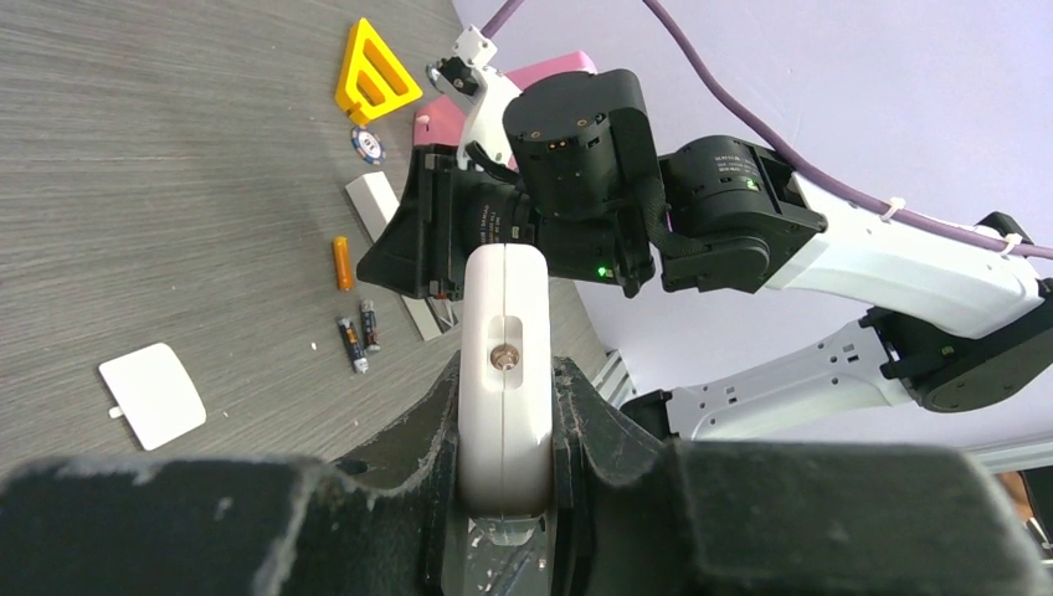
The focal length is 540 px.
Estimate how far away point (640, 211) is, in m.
0.285
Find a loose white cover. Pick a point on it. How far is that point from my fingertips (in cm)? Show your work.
Where the fingertips would meet: at (514, 365), depth ≈ 14.9 cm
Loose white cover: at (152, 395), depth ≈ 27.2 cm
Forward = object depth - fingertip depth = 27.2 - 14.9 = 12.3 cm
Right of the fingertips ≈ -18.9 cm
Down from the fingertips ≈ 3.1 cm
Straight-line distance = √(forward² + right² + down²) = √(12.3² + (-18.9)² + 3.1²) = 22.8 cm
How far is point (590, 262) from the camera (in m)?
0.306
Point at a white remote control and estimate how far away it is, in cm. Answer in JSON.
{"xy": [503, 360], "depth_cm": 9.5}
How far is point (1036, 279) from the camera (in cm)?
33.8
